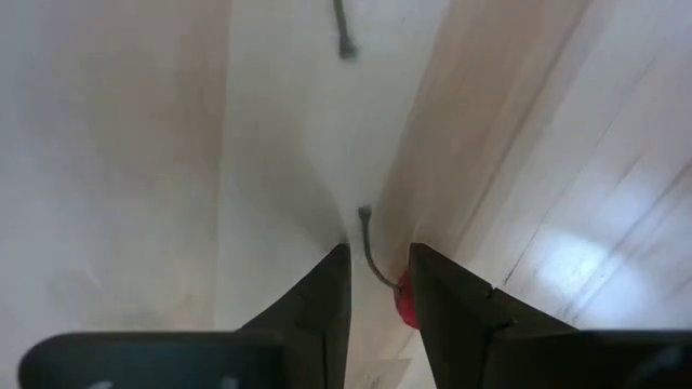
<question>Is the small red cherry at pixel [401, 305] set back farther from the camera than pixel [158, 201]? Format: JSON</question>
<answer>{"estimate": true}</answer>
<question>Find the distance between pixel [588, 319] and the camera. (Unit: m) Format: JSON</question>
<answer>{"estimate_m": 0.175}</answer>
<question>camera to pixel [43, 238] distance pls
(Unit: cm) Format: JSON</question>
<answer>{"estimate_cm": 8.2}</answer>
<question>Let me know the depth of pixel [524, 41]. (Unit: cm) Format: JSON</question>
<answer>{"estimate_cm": 8.4}</answer>
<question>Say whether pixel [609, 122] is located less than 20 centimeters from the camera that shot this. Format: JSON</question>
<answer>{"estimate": true}</answer>
